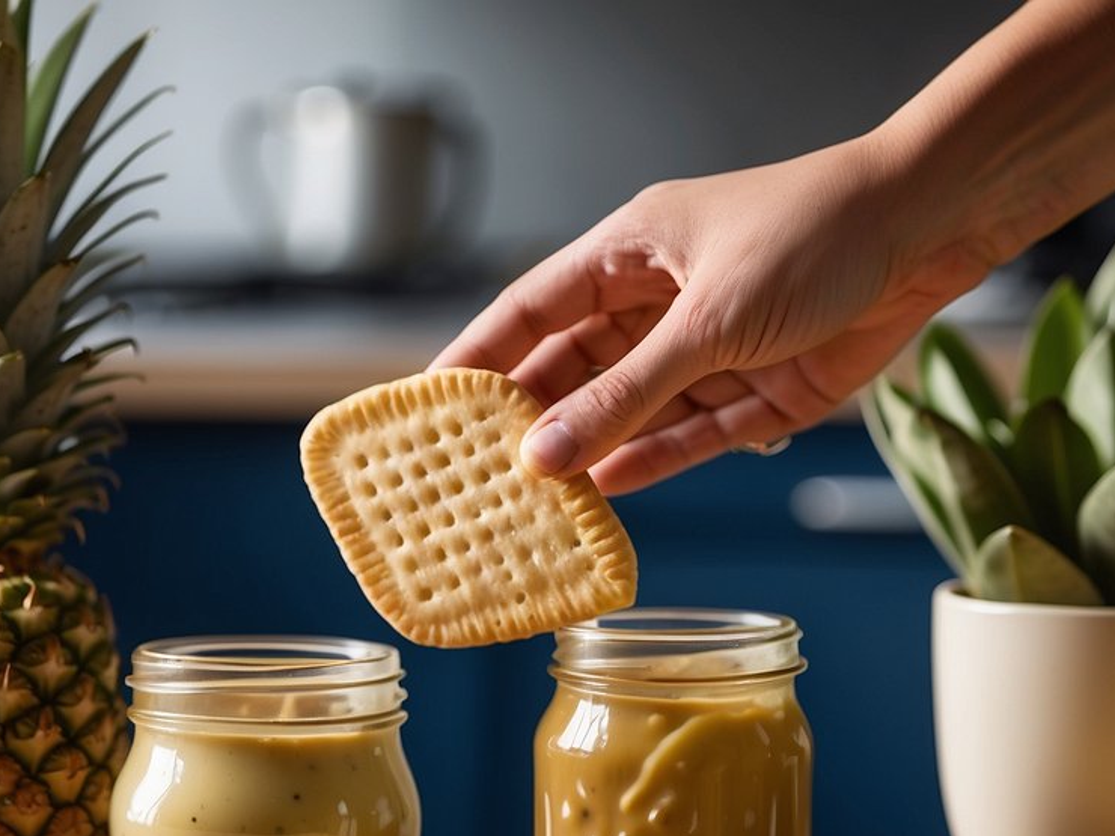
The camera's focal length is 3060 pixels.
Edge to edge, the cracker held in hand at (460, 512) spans 7.6 cm.
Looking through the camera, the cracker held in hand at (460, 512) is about 89.3 cm away.
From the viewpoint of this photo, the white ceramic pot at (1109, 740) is 94.6 cm away.
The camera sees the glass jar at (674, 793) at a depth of 86.6 cm.
